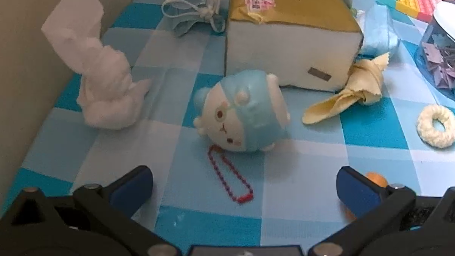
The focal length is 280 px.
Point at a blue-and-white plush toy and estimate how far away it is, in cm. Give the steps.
Pixel: (242, 113)
Endpoints: (227, 76), (252, 152)
Apparent span = sqrt((252 - 227)^2 + (152 - 76)^2) = 80 px
Actual span ≈ 4.4 cm
Depth = focal length * actual span / apparent span = 280 * 4.4 / 80 = 15.4 cm
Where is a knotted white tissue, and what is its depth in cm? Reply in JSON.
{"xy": [104, 78], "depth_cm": 15.1}
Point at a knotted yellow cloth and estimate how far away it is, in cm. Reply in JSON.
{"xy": [350, 94], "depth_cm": 19.2}
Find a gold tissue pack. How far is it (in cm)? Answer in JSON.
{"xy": [286, 25], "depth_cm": 17.9}
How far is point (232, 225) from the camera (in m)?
0.140
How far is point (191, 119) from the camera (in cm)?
18.9
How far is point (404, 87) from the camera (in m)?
0.240
